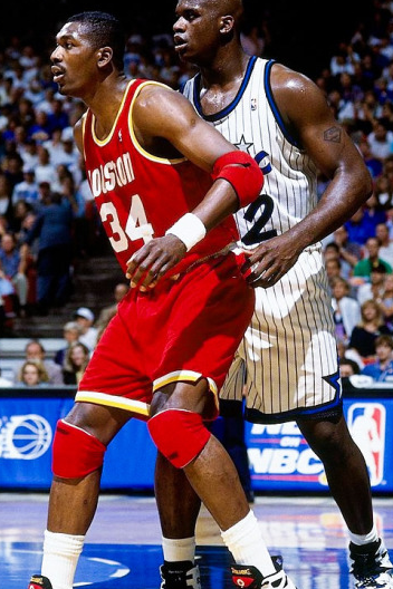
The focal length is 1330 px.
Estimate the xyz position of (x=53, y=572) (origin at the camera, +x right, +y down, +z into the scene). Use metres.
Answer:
(-0.42, 0.81, 3.93)

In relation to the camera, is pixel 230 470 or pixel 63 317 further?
pixel 63 317

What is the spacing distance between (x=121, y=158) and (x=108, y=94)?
216mm

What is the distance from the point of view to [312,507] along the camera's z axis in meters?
9.21

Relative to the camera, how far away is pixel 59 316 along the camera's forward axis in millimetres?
14869

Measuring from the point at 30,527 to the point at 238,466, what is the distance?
165 centimetres

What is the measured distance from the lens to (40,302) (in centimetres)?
1479

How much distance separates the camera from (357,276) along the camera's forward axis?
12624mm

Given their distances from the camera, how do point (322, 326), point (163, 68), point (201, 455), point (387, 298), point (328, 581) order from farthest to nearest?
1. point (163, 68)
2. point (387, 298)
3. point (328, 581)
4. point (322, 326)
5. point (201, 455)

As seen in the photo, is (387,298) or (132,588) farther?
(387,298)

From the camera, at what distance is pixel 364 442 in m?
9.84

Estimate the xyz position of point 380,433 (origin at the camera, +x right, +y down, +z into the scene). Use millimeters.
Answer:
(1352, 1023, 9828)

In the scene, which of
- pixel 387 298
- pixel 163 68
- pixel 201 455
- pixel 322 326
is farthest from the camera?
pixel 163 68

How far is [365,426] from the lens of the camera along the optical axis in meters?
9.84

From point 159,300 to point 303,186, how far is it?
0.83m

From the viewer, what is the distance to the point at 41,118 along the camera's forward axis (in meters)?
17.4

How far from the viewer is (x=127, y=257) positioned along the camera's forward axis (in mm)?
4157

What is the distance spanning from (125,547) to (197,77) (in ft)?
9.45

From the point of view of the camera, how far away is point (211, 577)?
18.1 feet

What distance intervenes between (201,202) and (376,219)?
32.1 ft

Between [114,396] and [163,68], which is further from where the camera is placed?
[163,68]

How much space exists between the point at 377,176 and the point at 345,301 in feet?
9.55

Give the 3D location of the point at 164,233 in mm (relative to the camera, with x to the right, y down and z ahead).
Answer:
(-95, -181, 3974)
